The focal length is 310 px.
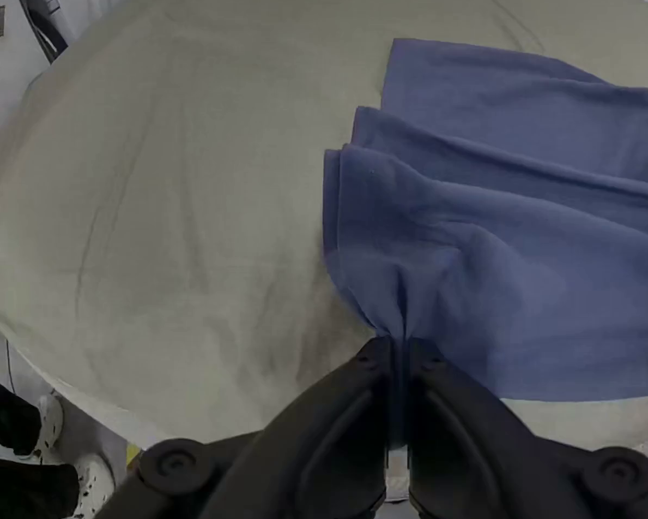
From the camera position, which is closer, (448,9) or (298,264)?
(298,264)

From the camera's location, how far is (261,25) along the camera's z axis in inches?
10.64

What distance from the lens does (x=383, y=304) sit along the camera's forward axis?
129 mm

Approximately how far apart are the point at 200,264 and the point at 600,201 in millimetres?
244

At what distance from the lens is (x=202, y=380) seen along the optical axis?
0.149 m

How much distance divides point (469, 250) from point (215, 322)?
0.436 feet

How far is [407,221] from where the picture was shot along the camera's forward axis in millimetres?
146

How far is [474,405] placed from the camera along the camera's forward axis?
0.067 meters

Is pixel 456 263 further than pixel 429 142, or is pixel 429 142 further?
pixel 429 142

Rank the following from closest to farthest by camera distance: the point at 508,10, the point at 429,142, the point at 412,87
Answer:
the point at 429,142 → the point at 412,87 → the point at 508,10

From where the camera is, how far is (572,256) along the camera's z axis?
0.126m

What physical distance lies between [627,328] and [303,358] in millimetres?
173

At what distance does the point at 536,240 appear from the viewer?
0.432 feet

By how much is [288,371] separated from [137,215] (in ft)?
0.474

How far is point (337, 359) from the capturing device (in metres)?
0.142

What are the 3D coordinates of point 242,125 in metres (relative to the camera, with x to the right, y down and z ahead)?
(-0.062, -0.093, 0.207)

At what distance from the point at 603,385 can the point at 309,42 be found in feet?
1.127

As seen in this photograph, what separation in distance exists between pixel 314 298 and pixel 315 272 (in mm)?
14

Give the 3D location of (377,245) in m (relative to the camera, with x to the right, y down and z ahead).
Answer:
(0.026, -0.006, 0.148)

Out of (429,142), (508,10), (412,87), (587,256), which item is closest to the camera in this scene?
(587,256)

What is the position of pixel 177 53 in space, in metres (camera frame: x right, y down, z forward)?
(-0.177, -0.212, 0.273)

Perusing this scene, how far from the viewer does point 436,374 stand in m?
0.082

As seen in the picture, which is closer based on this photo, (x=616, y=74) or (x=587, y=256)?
(x=587, y=256)
